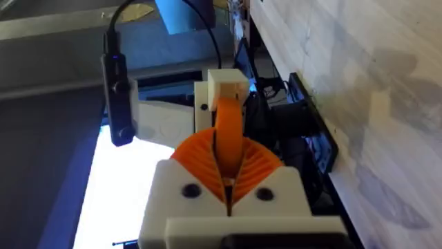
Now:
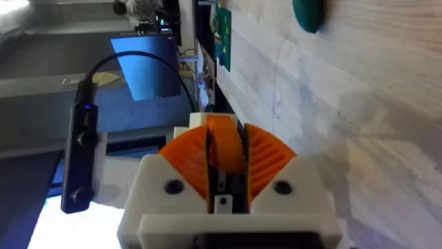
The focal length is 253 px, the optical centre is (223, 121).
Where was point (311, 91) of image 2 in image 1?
[340, 25]
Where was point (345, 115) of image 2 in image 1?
[371, 52]
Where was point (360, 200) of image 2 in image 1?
[375, 139]
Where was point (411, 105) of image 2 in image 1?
[438, 44]
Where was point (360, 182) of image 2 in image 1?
[377, 122]
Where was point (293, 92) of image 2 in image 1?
[322, 25]
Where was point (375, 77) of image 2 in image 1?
[407, 10]
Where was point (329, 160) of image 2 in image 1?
[350, 98]
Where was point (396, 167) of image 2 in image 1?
[412, 108]
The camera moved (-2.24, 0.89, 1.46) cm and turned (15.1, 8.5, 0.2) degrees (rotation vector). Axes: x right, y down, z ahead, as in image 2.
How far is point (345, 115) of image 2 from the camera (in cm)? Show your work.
Match in image 1: (371, 52)
Lens distortion: small
Corrected for the turn = (371, 52) rotated by (-15.1, -8.5, -0.2) degrees = (320, 122)
Parallax in x = 320 − 345 = -25 px
Pixels from centre = 320 − 223 = 97 px
Depth = (focal length × move right − pixels from centre × move ahead) ÷ parallax = (253 × (-2.24) − 97 × 1.46) ÷ (-25) = (-566.72 − 141.62) ÷ (-25) = -708.34 ÷ (-25) = 28.3 cm
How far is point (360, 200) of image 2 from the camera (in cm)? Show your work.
Match in image 1: (375, 139)
Lens distortion: small
Corrected for the turn = (375, 139) rotated by (-15.1, -8.5, -0.2) degrees = (334, 205)
Parallax in x = 334 − 360 = -26 px
Pixels from centre = 334 − 223 = 111 px
Depth = (focal length × move right − pixels from centre × move ahead) ÷ parallax = (253 × (-2.24) − 111 × 1.46) ÷ (-26) = (-566.72 − 162.06) ÷ (-26) = -728.78 ÷ (-26) = 28.0 cm
